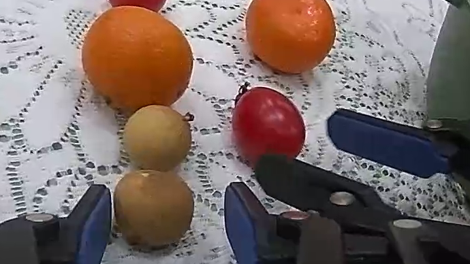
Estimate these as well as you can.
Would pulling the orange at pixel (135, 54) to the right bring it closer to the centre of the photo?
yes
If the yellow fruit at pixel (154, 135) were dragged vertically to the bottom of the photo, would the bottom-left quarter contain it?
yes
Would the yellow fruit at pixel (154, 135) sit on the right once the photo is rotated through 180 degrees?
yes
